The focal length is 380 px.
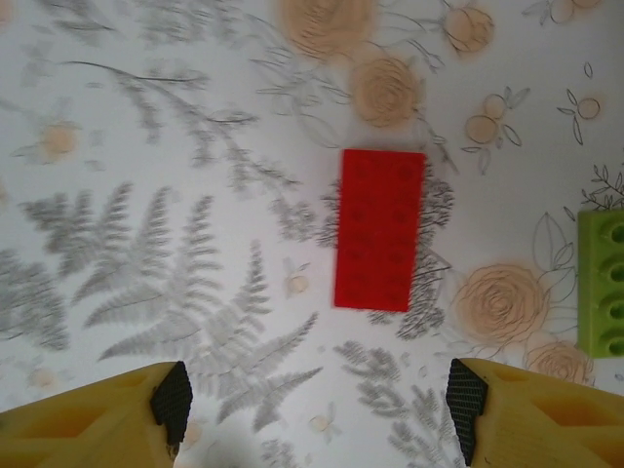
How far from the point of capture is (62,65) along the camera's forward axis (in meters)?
0.162

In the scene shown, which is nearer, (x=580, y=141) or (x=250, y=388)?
(x=580, y=141)

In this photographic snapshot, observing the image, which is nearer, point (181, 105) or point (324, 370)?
point (181, 105)

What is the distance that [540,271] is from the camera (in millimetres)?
166

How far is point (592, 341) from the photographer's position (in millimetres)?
159

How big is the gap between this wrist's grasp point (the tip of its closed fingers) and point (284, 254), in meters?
0.084

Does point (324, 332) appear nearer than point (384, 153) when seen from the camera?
No

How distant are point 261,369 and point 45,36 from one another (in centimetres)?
17.6

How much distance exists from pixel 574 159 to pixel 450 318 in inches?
3.33

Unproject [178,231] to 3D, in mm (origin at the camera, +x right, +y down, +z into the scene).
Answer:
(-62, -1, 173)

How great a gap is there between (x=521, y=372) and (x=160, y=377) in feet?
0.251

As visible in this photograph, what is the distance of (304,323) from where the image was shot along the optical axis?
178 mm

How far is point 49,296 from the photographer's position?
0.606 feet

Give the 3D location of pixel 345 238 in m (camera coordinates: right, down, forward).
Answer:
(0.012, 0.002, 0.148)

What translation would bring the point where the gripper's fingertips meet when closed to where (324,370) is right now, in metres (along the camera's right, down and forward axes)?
(0.003, 0.030, 0.089)

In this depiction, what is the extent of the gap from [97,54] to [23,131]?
1.94 inches

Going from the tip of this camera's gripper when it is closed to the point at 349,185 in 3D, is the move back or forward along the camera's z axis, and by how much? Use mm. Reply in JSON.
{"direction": "forward", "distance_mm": 52}

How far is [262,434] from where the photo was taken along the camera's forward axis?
0.629ft

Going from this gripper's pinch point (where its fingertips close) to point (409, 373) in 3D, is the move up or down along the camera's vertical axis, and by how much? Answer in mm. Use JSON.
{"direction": "down", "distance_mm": 31}

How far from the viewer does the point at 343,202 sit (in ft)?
0.480

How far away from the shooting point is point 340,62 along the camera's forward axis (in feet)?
0.507

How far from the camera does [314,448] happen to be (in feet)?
0.628

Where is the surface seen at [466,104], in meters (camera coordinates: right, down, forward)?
(0.062, -0.053, 0.154)

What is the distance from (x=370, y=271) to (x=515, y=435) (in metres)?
0.088

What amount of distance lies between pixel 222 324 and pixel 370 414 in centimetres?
8.4
